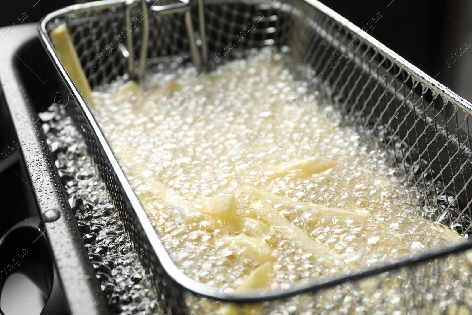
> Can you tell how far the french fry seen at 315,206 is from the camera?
About 295 mm
